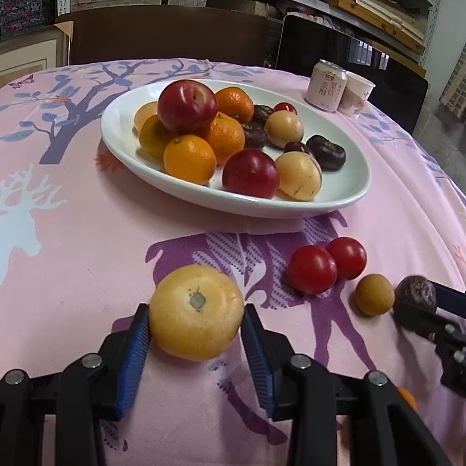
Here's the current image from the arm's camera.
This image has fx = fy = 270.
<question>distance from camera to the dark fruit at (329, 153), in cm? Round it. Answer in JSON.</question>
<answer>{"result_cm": 22}</answer>
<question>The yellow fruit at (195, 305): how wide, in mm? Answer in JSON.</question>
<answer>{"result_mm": 39}</answer>
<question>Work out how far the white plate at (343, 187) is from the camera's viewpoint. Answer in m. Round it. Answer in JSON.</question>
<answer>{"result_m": 0.20}</answer>
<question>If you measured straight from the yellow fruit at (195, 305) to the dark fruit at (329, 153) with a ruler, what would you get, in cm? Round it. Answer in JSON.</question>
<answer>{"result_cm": 20}</answer>
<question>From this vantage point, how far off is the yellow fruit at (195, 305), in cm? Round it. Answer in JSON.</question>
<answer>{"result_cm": 11}</answer>
